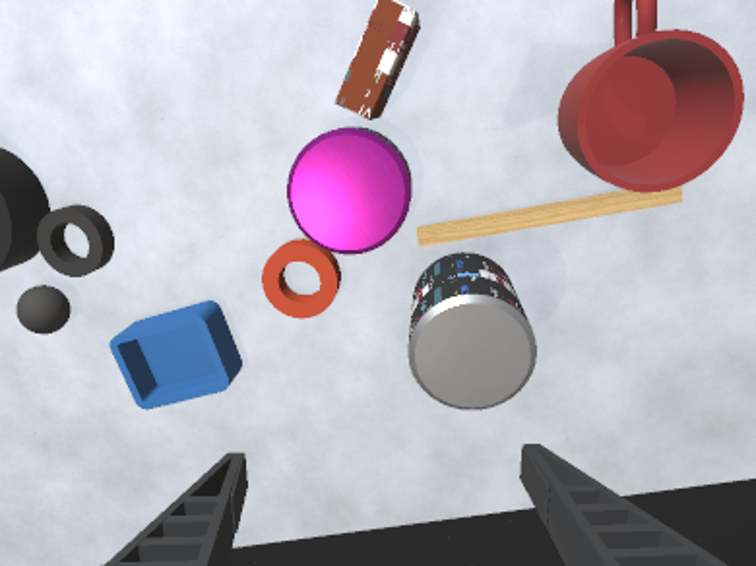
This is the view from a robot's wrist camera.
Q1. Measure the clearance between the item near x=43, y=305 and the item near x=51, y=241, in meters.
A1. 0.017

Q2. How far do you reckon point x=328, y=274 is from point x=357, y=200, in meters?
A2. 0.063

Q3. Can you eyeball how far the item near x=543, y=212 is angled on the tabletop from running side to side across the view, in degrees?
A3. 11

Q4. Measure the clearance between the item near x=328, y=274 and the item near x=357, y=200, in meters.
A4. 0.006

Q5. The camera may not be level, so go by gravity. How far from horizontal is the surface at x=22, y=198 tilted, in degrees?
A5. 90

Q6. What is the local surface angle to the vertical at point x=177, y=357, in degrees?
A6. 90

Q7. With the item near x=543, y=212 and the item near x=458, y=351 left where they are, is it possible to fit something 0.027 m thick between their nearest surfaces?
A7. no

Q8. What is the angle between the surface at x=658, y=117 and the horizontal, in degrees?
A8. 0

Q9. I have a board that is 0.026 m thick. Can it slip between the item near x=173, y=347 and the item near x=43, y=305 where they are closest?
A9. yes

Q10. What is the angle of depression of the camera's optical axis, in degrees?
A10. 73

